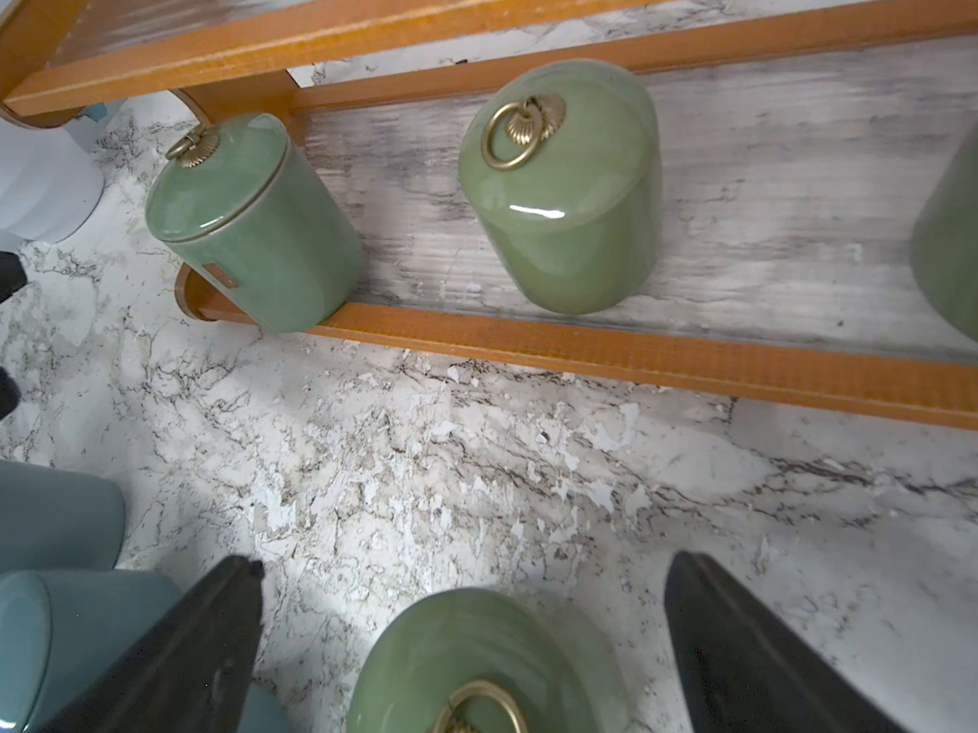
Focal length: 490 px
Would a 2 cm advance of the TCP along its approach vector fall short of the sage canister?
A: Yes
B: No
B: No
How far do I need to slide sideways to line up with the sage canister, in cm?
Right: 0.5 cm
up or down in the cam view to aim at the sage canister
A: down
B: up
A: down
